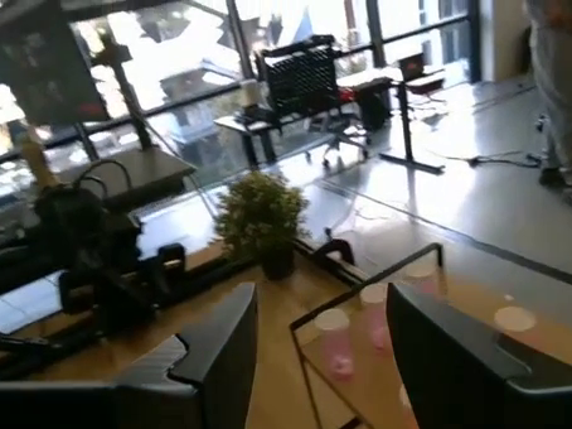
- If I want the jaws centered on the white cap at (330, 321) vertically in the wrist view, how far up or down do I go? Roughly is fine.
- down: 139 millimeters
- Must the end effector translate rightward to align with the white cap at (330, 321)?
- yes
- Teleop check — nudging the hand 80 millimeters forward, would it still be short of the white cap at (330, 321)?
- yes
